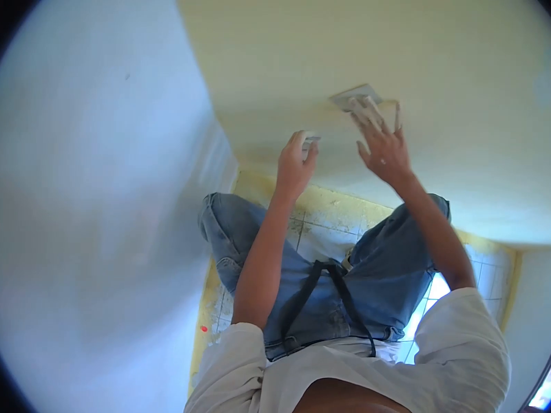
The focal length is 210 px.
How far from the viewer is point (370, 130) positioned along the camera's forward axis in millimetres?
376

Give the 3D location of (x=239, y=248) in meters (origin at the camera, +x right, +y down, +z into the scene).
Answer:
(-0.075, 0.087, 0.430)

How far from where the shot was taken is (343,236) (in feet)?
3.335

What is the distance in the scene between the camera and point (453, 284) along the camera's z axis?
0.974ft

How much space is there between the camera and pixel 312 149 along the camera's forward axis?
421 mm

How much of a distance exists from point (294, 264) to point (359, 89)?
0.407m

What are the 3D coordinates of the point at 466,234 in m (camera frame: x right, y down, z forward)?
(1.362, 0.205, 1.037)

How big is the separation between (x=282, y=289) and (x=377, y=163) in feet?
1.102

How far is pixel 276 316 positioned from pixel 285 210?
235 millimetres

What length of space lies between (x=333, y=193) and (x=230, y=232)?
75.0 cm

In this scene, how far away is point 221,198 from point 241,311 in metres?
0.248

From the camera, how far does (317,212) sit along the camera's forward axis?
104.6 centimetres

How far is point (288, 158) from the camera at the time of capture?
40.6cm

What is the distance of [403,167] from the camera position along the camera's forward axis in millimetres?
356

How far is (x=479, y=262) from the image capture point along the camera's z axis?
1014mm

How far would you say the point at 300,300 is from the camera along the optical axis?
0.431m

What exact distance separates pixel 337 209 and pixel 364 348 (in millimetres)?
760

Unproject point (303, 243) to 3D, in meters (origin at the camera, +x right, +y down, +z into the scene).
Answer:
(0.140, 0.182, 1.028)
